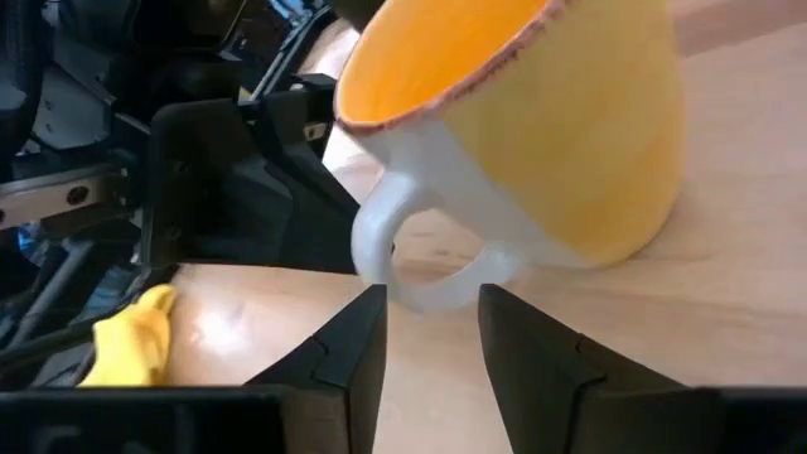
**Question:** In the wrist camera, up or down from the end effector centerline, how far is the handle at pixel column 401, row 197 in millimetres?
**Answer:** 27 mm up.

**Question:** how far left right up down to get on the yellow cloth at pixel column 133, row 334
(in millimetres)
**Answer:** 267 mm left, 174 mm down.

**Question:** Give the end-effector-frame move to the cup at pixel column 508, row 100, all three parts. (in millimetres)
**Answer:** 10 mm right, 52 mm up, 13 mm back.

**Question:** Should the TCP slide left or right to align with the handle at pixel column 401, row 197?
**Answer:** Left.

**Question:** Does the TCP fall short of the yellow cloth at pixel column 133, row 334 after 500 mm along its heading? (yes/no)
**Answer:** No.

